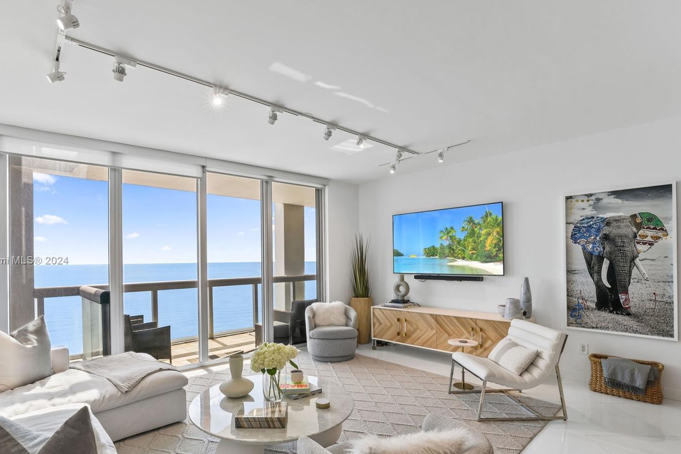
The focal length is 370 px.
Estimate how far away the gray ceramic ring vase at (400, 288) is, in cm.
529.7
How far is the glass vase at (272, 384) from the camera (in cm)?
262.1
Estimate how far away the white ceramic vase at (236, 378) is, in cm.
258.2
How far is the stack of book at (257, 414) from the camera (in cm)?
211.1
